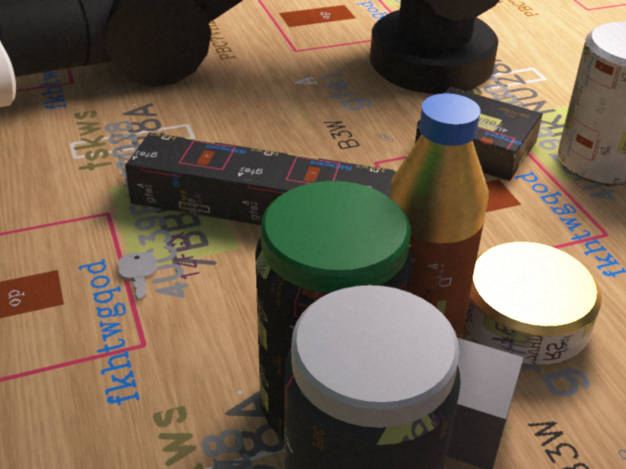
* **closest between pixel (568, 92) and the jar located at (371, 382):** the jar located at (371, 382)
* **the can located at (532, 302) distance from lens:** 20 inches
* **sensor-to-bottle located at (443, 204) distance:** 17 inches
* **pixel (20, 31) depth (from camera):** 26 inches
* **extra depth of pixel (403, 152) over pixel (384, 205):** 11 inches
